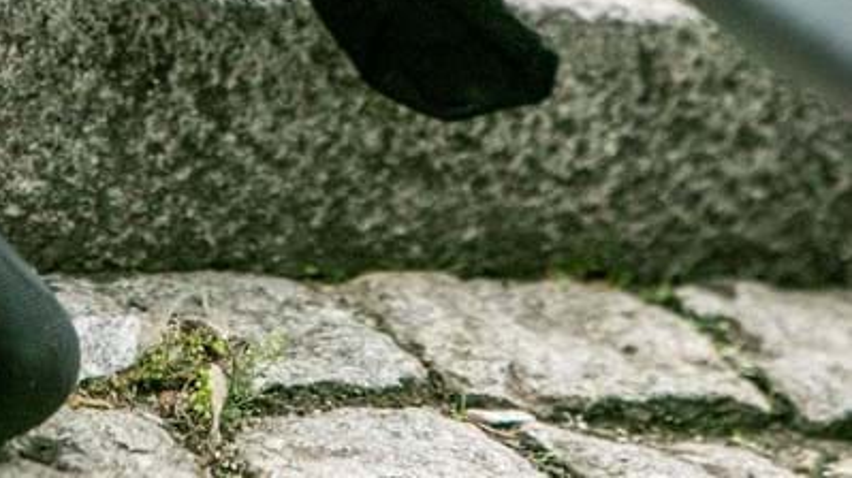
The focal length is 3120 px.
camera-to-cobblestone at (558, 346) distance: 42 inches
